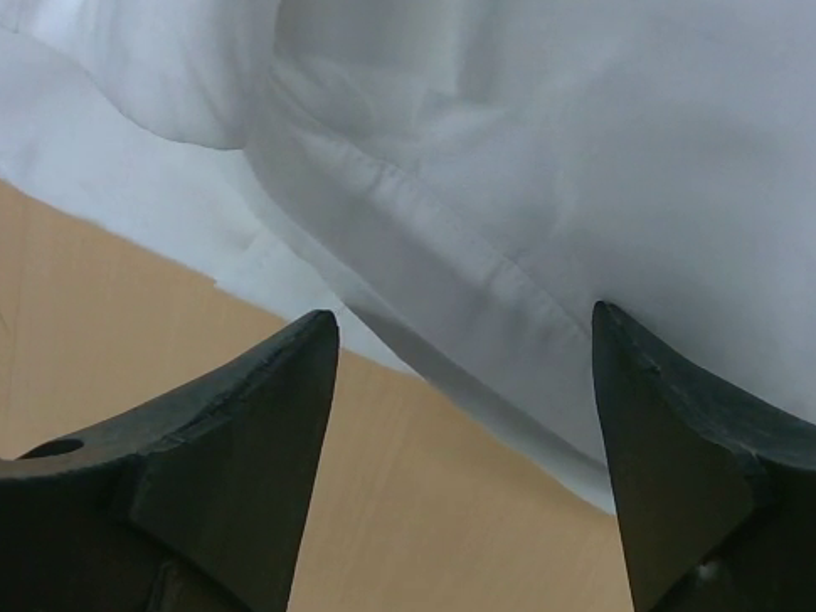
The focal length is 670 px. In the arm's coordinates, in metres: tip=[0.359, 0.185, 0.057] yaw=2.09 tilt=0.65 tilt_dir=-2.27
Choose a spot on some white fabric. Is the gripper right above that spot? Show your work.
White fabric: at (690, 79)
Where the gripper would land: (470, 312)
Gap right in the picture ≈ 0.045 m
Gap up in the picture ≈ 0.053 m
Picture right, in the arm's axes = (cos(yaw), sin(yaw)) = (cos(2.09), sin(2.09)) = (-0.496, 0.868)
Picture up, in the arm's axes = (-sin(yaw), cos(yaw)) = (-0.868, -0.496)
Move = gap right × picture right + gap up × picture up = 0.045 × (-0.496, 0.868) + 0.053 × (-0.868, -0.496) = (-0.068, 0.013) m
Target = tip + move = (0.359, 0.185) + (-0.068, 0.013) = (0.291, 0.198) m
Distance to move = √((-0.068)² + 0.013²) = 0.069 m
Lined up (within 0.02 m)? 0.069 ≥ 0.02, so no
